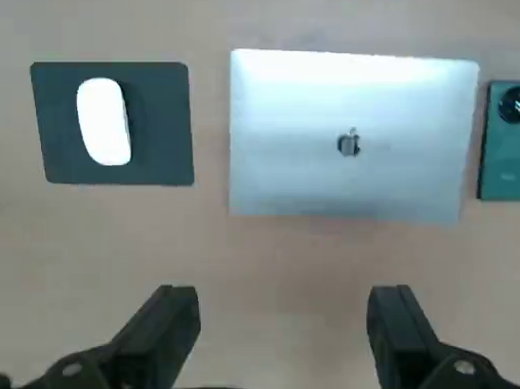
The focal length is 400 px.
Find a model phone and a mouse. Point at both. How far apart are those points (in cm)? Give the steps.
Model phone: pixel (512, 140), depth ≈ 50.2 cm
Mouse: pixel (105, 120), depth ≈ 50.6 cm
Offset in the image plane ≈ 52.1 cm
Depth offset = 50.6 − 50.2 = 0.4 cm
Distance = √(offset in the image plane² + depth offset²) = √(52.1² + 0.4²) = 52.1 cm
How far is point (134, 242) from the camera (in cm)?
56.1
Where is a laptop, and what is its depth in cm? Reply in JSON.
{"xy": [350, 150], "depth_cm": 51.1}
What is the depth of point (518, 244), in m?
0.545
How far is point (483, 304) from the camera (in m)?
0.569
